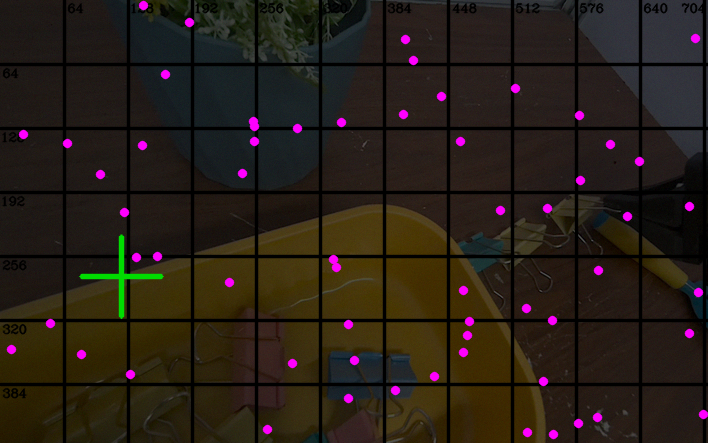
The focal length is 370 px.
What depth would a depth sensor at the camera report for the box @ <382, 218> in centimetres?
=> 22.6 cm
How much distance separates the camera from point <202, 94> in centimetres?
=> 20.8 cm
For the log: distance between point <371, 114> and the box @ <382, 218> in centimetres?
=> 16.1 cm
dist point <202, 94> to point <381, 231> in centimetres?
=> 11.7 cm
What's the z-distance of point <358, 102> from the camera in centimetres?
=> 36.1 cm
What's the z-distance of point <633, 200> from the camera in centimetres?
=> 25.6 cm
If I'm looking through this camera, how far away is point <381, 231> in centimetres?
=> 23.6 cm
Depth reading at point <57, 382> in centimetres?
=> 20.2 cm
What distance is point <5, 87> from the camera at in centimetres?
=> 30.2 cm
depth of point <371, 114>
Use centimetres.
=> 35.8 cm
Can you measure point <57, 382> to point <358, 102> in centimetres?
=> 27.7 cm
